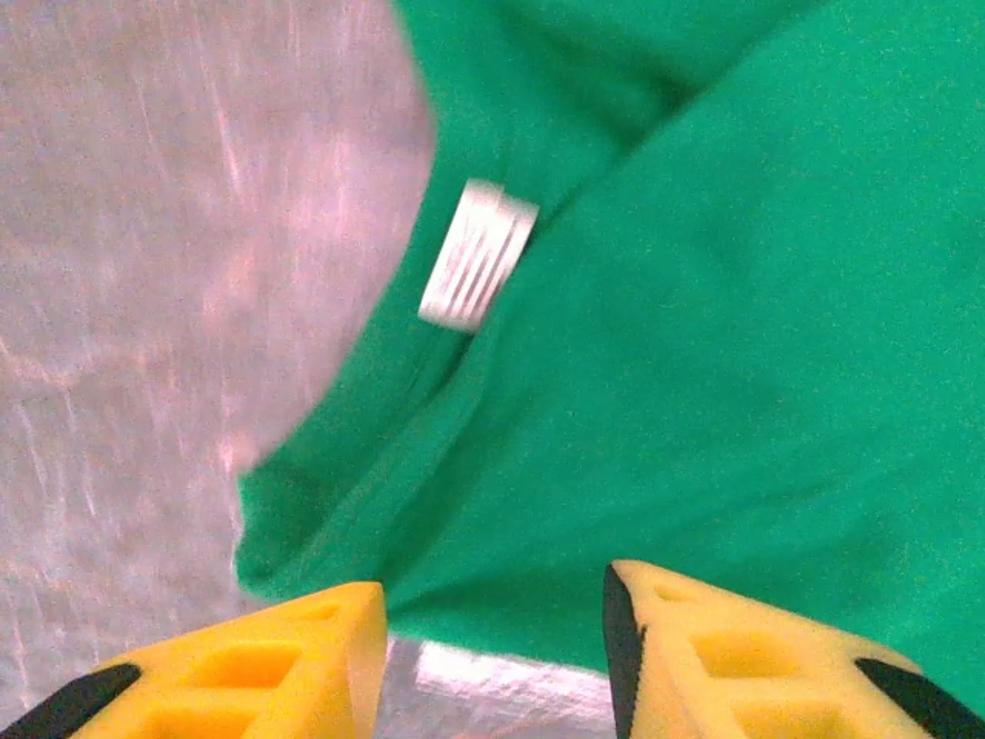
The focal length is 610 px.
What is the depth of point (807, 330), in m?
0.153
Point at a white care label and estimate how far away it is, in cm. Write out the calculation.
Location: (490, 227)
Edges: (451, 327), (504, 194)
Size in pixels = sqrt((504 - 451)**2 + (327 - 194)**2) = 143 px
True size ~ 3.6 cm
Distance from the camera = focal length * true size / size in pixels = 610 * 3.6 / 143 = 15.4 cm
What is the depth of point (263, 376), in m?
0.162
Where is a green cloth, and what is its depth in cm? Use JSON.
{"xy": [719, 377], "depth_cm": 15.3}
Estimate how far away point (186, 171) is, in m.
0.158
